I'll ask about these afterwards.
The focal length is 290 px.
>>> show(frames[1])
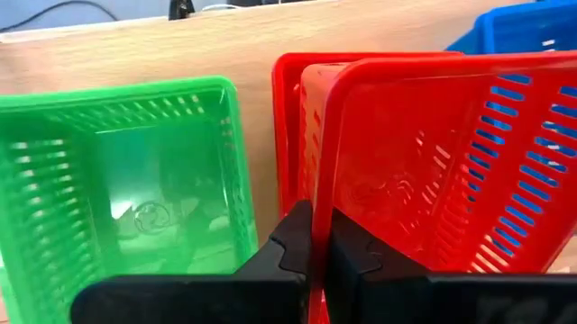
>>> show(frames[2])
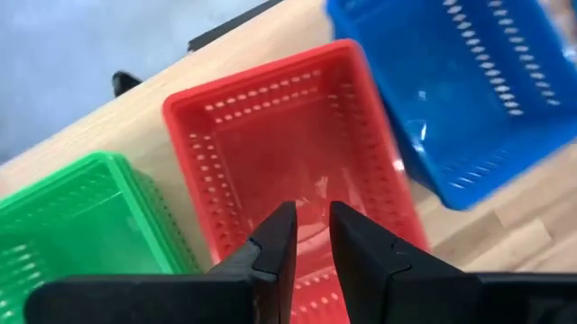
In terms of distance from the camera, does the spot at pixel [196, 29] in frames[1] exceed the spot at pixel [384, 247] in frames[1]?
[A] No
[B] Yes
B
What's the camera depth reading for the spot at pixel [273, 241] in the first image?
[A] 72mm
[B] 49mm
A
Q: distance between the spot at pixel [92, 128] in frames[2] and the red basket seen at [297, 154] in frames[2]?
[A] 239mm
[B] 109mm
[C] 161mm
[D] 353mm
C
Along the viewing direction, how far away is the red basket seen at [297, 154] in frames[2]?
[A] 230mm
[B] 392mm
A
